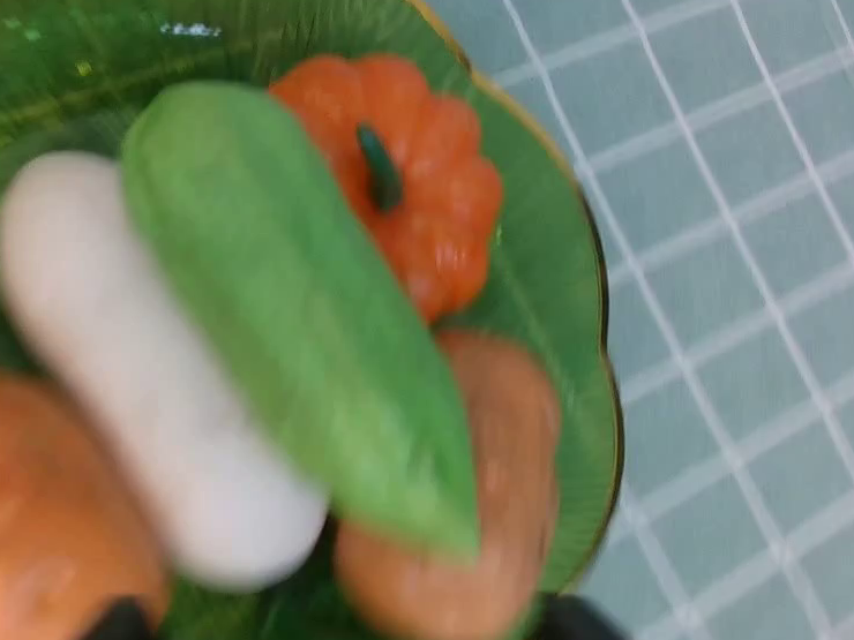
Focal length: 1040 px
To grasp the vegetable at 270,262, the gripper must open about 0.043 m.
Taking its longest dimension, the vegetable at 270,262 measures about 0.123 m.
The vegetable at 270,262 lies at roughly 0.228 m from the camera.
